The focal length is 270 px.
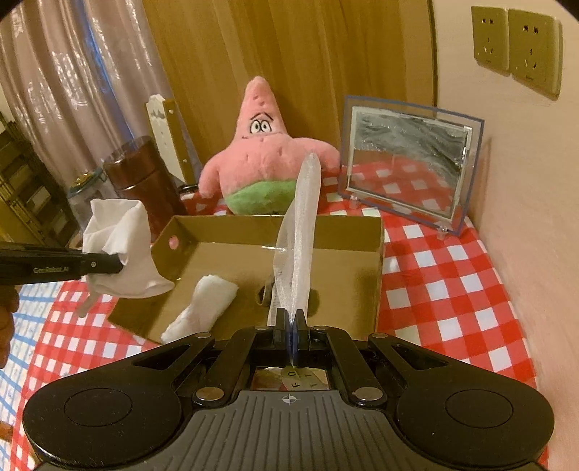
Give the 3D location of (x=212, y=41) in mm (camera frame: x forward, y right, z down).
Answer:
(358, -135, -372)

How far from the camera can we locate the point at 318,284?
0.36 metres

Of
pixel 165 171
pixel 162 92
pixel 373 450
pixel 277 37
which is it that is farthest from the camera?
pixel 162 92

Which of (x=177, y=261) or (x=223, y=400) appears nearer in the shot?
(x=223, y=400)

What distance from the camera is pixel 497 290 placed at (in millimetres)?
279

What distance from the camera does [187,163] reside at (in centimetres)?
99.9

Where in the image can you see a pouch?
(298, 232)

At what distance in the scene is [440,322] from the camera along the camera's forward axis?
0.28 m

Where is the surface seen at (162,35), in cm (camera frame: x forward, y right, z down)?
(33.8, -23.4, -39.8)

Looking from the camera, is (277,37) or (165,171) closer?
(277,37)

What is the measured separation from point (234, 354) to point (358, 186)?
405mm

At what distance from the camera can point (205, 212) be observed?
0.53m

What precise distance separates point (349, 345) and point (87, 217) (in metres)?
0.63

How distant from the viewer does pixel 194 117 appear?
47.3 centimetres

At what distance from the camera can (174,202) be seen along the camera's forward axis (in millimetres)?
495

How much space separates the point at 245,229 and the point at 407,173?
0.26m

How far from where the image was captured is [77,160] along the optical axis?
1392 millimetres

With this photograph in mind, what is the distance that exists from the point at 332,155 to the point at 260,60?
21.8 cm
